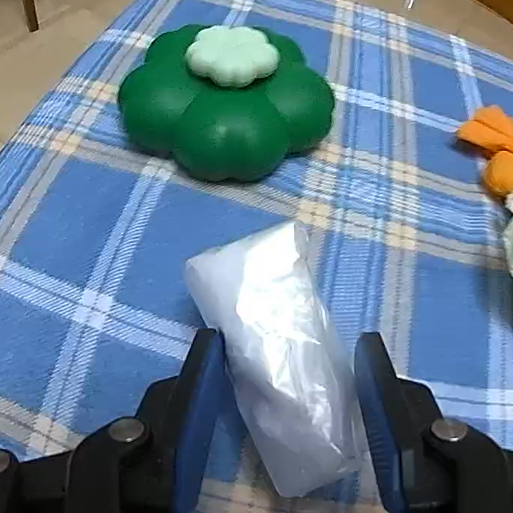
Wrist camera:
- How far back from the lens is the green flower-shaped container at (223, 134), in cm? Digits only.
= 17.2
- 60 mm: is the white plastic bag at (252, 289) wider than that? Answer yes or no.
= No
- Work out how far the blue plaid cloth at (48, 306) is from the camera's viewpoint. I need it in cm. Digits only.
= 14.2
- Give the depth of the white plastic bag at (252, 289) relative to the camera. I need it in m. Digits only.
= 0.120
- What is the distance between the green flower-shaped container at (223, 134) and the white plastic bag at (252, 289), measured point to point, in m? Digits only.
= 0.076
